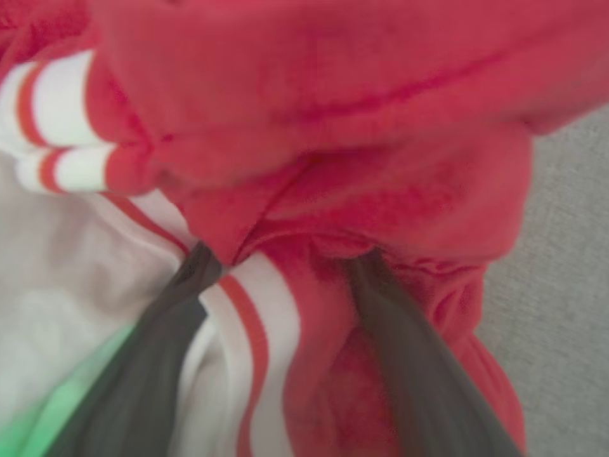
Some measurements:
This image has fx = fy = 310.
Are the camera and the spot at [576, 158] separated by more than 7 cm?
yep

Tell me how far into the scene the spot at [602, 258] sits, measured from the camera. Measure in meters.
0.097

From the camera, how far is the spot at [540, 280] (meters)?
0.095

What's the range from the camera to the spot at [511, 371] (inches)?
3.7

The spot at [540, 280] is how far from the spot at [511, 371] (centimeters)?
2.9

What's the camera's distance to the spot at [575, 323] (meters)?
0.096

